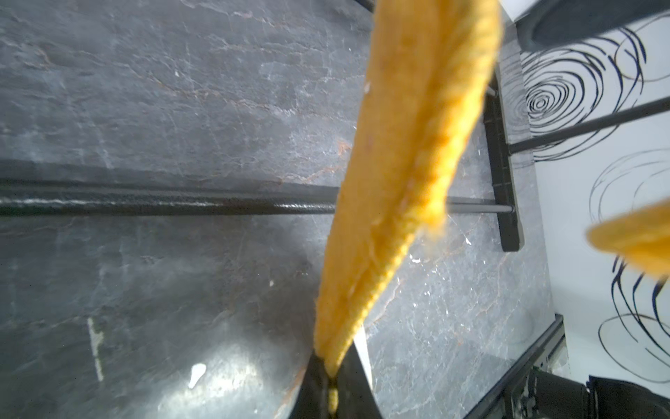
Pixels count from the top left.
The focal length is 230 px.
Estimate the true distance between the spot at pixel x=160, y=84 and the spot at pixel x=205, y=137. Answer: 3.2 cm
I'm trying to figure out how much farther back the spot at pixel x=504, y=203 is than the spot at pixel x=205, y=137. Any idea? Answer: 25.9 cm
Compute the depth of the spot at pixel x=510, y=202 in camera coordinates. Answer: 39.4 cm
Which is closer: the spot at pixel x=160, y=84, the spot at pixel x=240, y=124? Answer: The spot at pixel x=160, y=84
